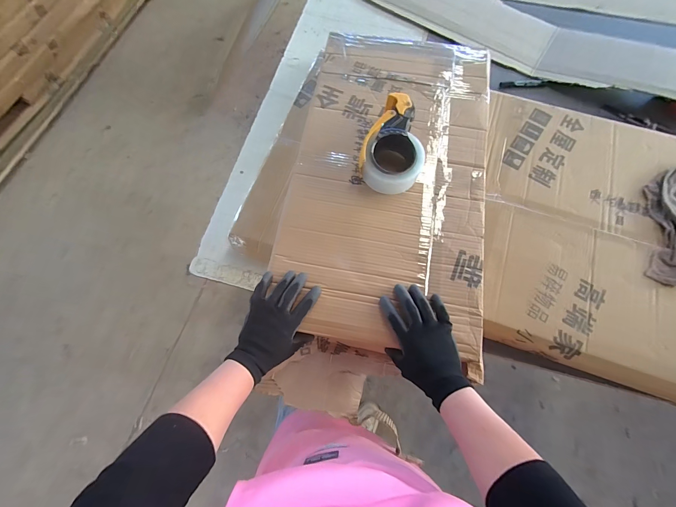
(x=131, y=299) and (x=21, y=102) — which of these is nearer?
(x=131, y=299)

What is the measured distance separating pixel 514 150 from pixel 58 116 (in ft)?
7.763

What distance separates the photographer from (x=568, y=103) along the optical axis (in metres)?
0.772

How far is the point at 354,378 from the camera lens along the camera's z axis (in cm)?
52.8

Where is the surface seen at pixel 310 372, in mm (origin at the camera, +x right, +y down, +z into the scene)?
(-51, 217, 522)

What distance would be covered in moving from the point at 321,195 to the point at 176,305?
1109 mm

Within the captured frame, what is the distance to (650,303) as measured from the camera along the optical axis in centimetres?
53.4

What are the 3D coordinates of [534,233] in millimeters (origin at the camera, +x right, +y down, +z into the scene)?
(398, -41, 579)

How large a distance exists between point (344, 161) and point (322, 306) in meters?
0.288

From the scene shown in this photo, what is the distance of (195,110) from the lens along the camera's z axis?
1902 mm

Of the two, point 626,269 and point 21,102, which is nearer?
point 626,269

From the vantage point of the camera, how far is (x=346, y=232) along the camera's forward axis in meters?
0.534

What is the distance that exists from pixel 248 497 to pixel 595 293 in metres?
0.654

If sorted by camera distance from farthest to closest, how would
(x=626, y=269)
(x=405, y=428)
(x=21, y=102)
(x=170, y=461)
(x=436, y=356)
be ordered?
(x=21, y=102), (x=405, y=428), (x=626, y=269), (x=436, y=356), (x=170, y=461)

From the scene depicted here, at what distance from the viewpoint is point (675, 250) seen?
0.557 metres

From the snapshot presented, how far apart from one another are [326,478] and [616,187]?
79.4cm

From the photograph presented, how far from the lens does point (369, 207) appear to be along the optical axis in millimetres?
541

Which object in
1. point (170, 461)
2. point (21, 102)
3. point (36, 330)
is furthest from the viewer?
point (21, 102)

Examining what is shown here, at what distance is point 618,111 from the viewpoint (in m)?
0.769

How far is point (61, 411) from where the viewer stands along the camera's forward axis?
1.154 m

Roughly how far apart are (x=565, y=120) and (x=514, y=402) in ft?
3.201

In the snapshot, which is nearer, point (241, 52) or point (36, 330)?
point (36, 330)

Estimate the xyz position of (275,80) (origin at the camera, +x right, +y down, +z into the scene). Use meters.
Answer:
(-0.178, -0.489, 0.810)
